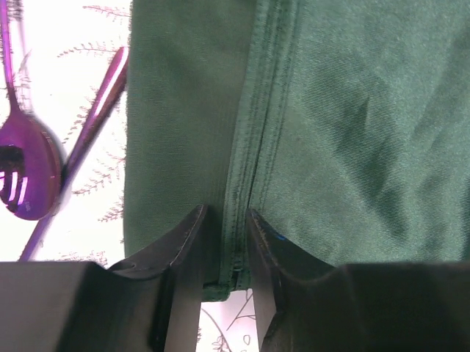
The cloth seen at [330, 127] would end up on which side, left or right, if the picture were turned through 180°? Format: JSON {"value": "left"}
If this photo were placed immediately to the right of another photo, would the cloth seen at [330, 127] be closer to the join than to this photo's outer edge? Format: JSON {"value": "no"}
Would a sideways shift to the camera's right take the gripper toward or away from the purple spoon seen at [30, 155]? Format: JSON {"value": "away from"}
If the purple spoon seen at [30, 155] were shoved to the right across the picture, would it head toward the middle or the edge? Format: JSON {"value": "the middle"}
